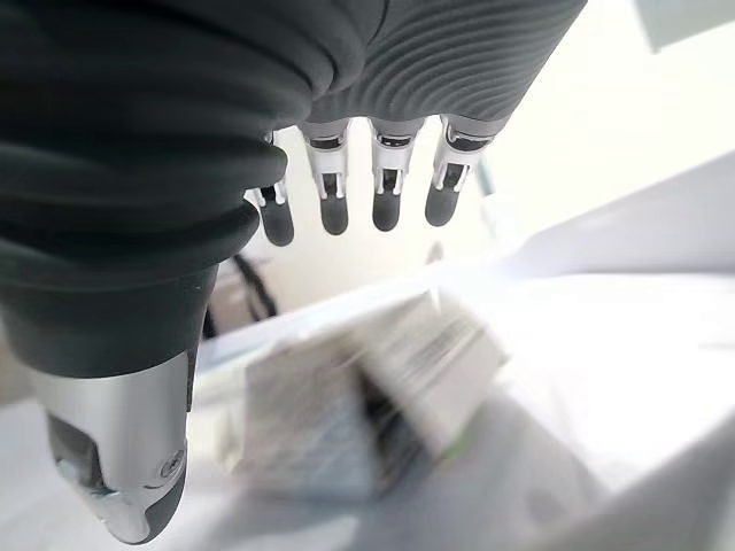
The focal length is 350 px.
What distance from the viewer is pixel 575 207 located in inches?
22.20
